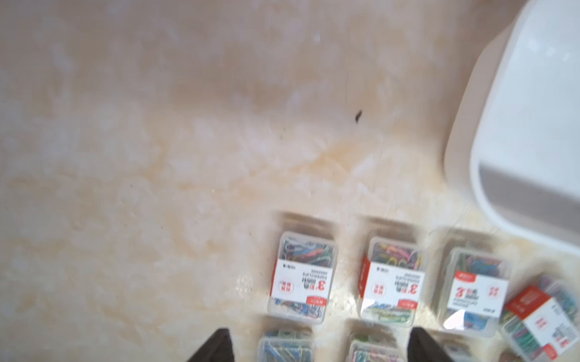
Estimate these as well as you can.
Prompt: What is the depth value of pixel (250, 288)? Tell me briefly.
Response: Somewhere near 9.8 inches.

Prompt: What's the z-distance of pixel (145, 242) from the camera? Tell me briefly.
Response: It's roughly 10.0 inches from the lens.

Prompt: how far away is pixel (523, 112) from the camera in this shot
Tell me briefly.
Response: Somewhere near 8.3 inches.

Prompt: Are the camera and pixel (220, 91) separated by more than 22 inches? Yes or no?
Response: no

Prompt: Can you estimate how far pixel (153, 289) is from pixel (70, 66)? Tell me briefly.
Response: They're about 7.7 inches apart.

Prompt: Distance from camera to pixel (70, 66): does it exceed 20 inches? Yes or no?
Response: no

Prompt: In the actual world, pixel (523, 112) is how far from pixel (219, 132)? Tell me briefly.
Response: It comes to 10.6 inches.

